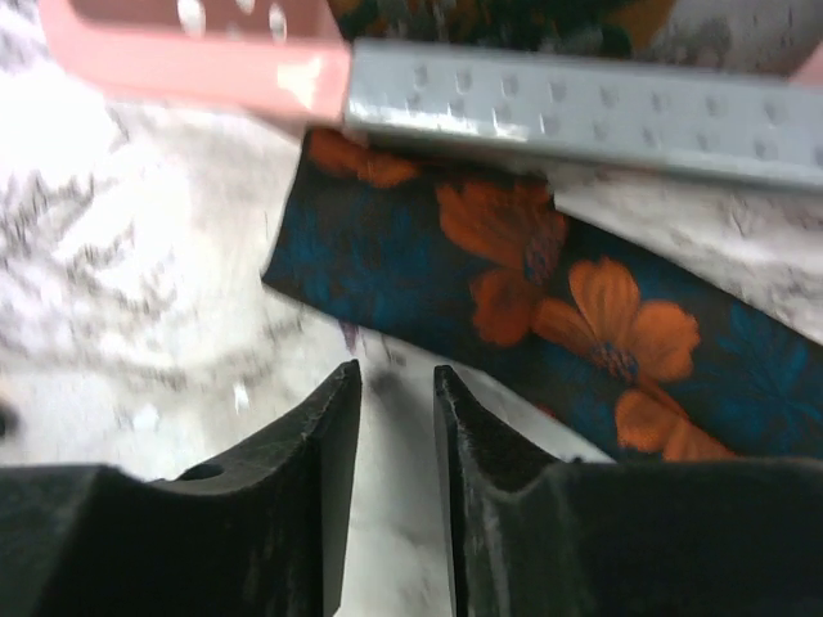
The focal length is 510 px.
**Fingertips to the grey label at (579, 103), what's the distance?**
roughly 10.0 cm

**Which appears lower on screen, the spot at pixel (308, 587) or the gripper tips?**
the spot at pixel (308, 587)

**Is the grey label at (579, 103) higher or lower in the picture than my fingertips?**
higher

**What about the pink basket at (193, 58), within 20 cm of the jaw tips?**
yes

